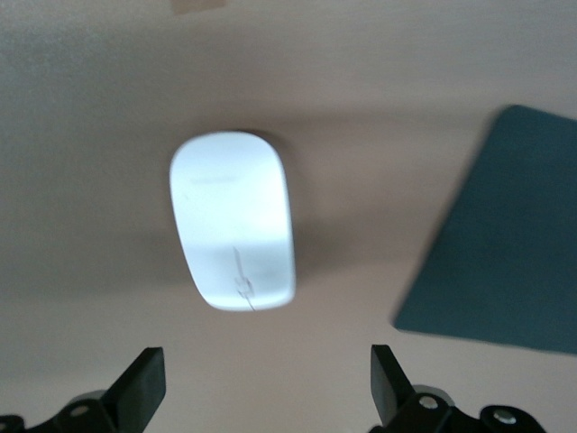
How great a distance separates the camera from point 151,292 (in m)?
0.23

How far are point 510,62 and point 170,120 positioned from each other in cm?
17.5

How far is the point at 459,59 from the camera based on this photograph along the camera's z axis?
17.2 cm

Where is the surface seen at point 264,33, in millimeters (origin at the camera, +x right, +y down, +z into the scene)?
(-13, -87, 163)

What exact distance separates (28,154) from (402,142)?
20.1 cm

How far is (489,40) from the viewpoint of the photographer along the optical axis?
0.553ft

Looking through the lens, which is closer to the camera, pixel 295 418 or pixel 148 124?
pixel 148 124

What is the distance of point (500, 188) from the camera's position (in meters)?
0.21

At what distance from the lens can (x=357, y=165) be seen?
0.20 meters

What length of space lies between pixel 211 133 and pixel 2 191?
0.12 meters

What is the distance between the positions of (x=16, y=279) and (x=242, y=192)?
16.2 centimetres

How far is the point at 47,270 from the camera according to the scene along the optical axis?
0.22m

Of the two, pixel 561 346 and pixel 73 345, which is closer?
pixel 73 345

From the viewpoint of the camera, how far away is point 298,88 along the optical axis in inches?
6.91

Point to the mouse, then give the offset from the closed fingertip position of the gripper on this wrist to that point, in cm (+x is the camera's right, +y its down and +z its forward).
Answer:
[233,220], offset (-2.2, -6.2, 3.0)

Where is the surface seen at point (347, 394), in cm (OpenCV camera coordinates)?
(4.7, 14.6, 29.2)

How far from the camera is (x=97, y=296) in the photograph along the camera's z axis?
0.23m

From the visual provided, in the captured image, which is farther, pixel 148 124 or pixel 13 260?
pixel 13 260
